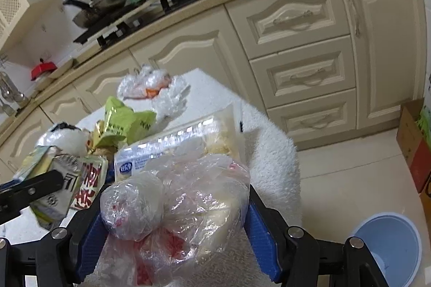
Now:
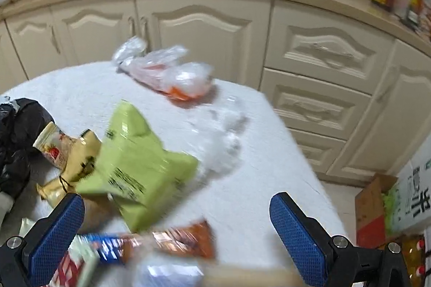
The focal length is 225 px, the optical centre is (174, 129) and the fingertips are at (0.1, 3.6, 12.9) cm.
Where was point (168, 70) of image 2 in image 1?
[143, 82]
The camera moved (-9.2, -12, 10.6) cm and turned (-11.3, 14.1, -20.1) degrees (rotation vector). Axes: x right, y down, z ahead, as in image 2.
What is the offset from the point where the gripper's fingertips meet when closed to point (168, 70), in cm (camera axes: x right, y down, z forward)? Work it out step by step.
Same point in image 1: (143, 82)
Lens distortion: small
With the camera's turn undone = (143, 82) rotated by (11.3, -14.1, 20.1) degrees = (110, 10)
Shift in y = 10 - 70 = -60 px
Pixels from centre = 10 - 129 = -119 px
Depth = (focal length · move down - pixels from centre · move ahead) / shift = (225 · (-12) - (-119) · 10.6) / (-60) = (-2700 - (-1261.4)) / (-60) = -1438.6 / (-60) = 24.0 cm
Right of the camera ≈ -0.7 cm
Down from the camera ≈ -6.5 cm
Offset = (right, down, depth) - fingertips = (-0.7, -6.5, 24.0) - (0.1, 3.6, 12.9) = (-0.8, -10.1, 11.1) cm
If I closed now, would that point be between the fingertips? no
